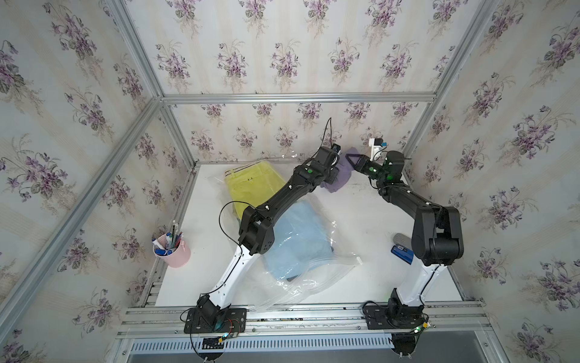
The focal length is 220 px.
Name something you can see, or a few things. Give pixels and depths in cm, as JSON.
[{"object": "aluminium base rail", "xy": [328, 328], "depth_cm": 74.0}]
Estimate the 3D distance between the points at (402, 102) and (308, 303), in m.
0.95
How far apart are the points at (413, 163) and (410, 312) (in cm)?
80.2
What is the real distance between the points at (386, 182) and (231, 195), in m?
0.65
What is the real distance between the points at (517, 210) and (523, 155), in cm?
16.2
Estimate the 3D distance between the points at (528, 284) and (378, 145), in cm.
59.6
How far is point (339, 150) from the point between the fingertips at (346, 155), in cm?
8.0
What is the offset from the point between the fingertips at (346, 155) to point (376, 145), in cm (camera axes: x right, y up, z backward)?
9.8, 3.0, 6.9
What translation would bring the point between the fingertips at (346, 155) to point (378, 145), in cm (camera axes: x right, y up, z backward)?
10.2, 2.9, 7.5
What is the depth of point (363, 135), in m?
1.16
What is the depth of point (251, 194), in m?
0.99
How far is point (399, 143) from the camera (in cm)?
120.2
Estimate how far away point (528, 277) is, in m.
0.64
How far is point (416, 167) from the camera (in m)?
1.20
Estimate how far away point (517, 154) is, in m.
0.67
